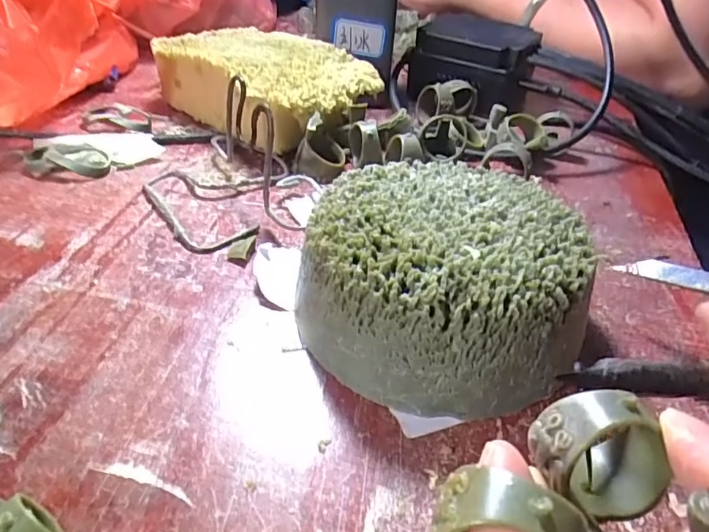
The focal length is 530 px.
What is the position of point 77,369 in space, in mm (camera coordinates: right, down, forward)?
(-95, 36, 183)

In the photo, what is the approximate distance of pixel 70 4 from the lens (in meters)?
0.270

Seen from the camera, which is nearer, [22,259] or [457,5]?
[22,259]

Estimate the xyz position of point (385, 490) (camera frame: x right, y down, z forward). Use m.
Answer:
(0.009, 0.065, 0.153)

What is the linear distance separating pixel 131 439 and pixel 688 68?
0.442 meters

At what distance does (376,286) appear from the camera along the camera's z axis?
163 millimetres

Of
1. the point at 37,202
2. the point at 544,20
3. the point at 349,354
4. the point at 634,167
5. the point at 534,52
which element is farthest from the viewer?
the point at 544,20

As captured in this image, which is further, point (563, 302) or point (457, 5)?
point (457, 5)

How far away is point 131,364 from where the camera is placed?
0.609 ft

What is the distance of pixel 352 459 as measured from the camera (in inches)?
6.33

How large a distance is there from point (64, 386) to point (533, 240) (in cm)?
16.3

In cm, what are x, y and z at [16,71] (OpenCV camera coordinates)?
(-18.1, -10.4, 28.5)

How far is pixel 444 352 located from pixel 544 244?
5.1cm

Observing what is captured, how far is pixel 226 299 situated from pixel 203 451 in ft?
0.225

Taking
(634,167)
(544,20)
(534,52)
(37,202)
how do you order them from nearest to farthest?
(37,202) < (634,167) < (534,52) < (544,20)

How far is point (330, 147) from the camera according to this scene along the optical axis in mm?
310

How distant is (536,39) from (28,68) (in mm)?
329

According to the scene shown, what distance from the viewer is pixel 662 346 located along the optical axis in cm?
20.8

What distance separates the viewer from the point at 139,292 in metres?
0.216

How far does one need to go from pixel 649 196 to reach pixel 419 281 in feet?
0.701

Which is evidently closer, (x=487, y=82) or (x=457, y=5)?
(x=487, y=82)

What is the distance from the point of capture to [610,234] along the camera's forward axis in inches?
10.67

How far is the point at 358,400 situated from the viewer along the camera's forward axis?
7.02 inches
